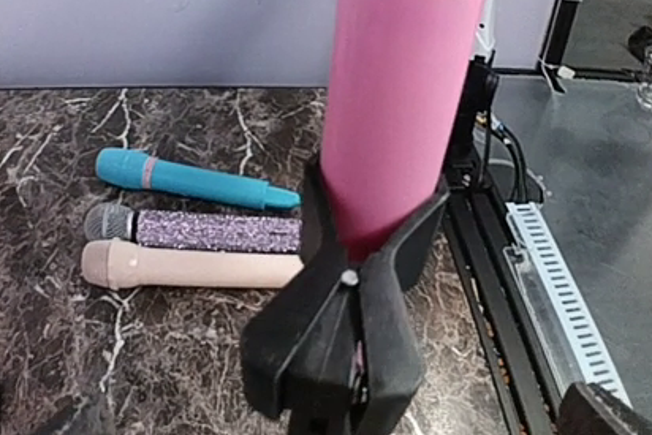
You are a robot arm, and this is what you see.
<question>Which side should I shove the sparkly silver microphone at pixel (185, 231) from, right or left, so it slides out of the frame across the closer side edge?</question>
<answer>right</answer>
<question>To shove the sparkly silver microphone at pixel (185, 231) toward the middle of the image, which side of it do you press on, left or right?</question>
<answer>left</answer>
